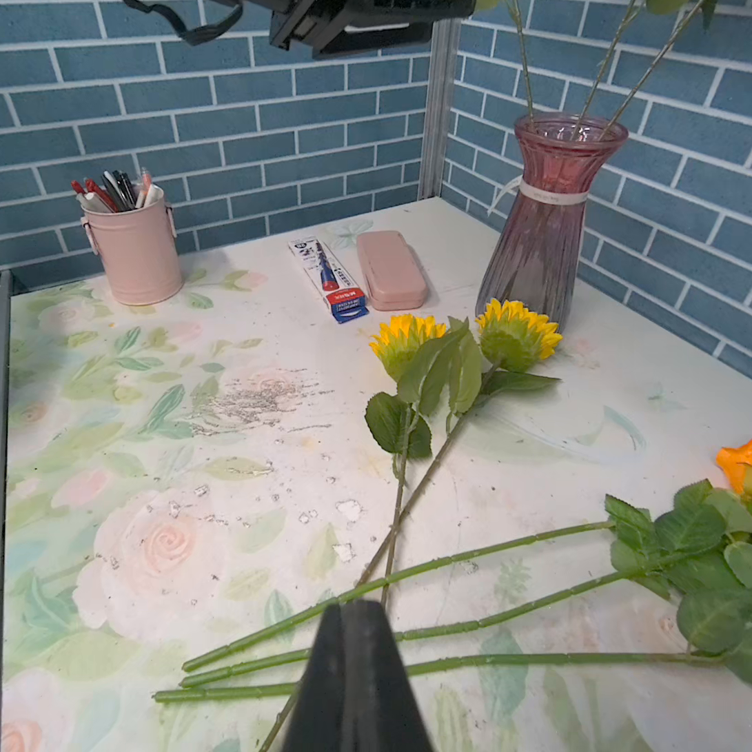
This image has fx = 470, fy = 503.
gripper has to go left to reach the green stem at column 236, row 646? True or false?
true
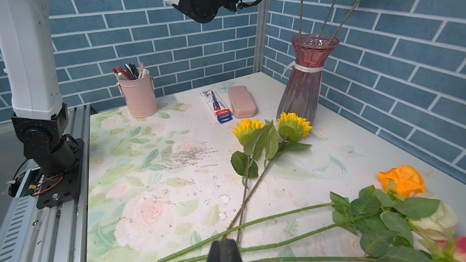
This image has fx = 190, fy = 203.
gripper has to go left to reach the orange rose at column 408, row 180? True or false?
false
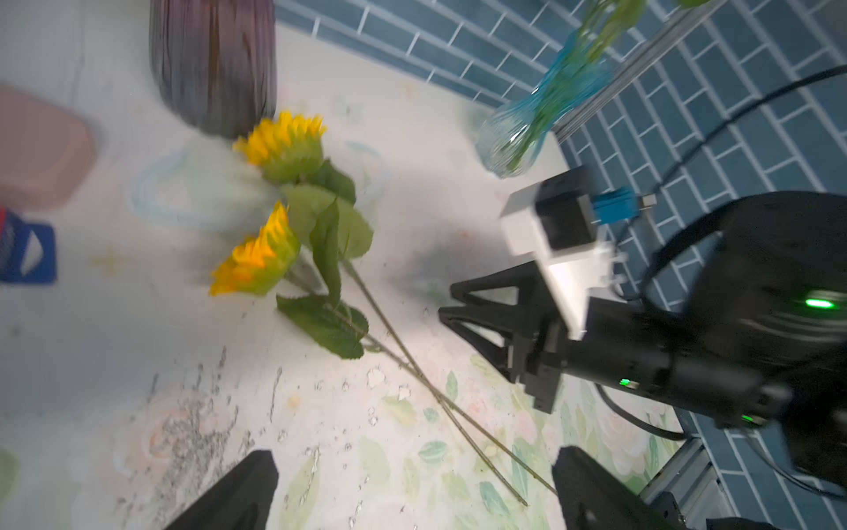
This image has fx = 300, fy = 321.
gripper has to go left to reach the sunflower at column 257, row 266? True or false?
true
